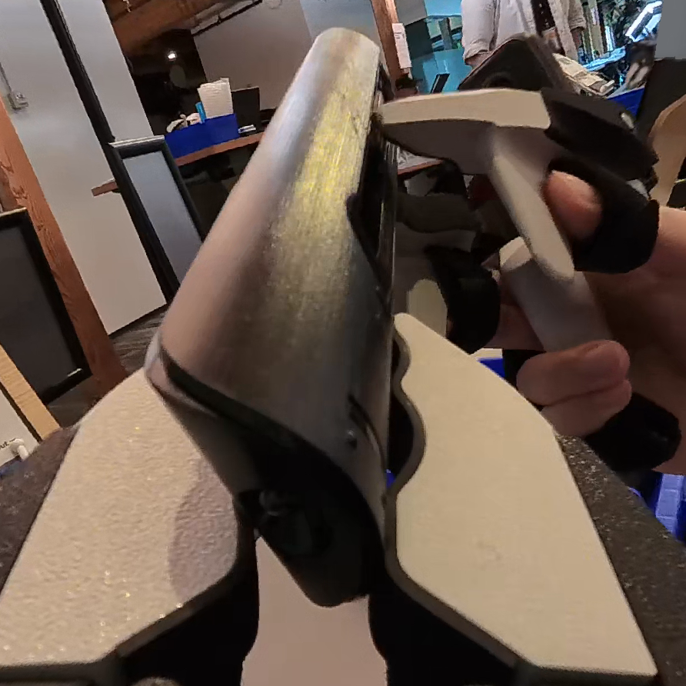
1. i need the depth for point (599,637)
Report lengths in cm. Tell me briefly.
The camera is 6.6 centimetres from point (599,637).
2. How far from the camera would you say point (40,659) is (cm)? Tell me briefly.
It's roughly 6.0 centimetres from the lens.
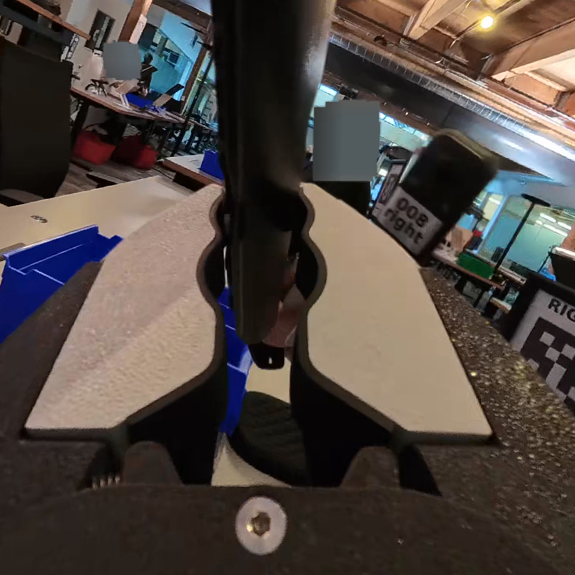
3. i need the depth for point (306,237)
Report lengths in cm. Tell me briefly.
The camera is 10.3 centimetres from point (306,237).
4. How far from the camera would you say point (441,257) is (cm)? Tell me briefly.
It's roughly 459.1 centimetres from the lens.
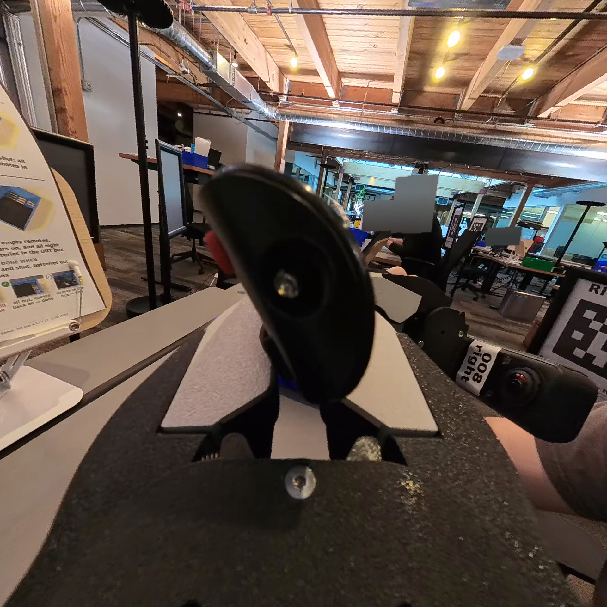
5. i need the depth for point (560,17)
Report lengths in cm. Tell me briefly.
The camera is 222.5 centimetres from point (560,17).
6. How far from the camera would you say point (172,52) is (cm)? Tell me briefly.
It's roughly 471.7 centimetres from the lens.
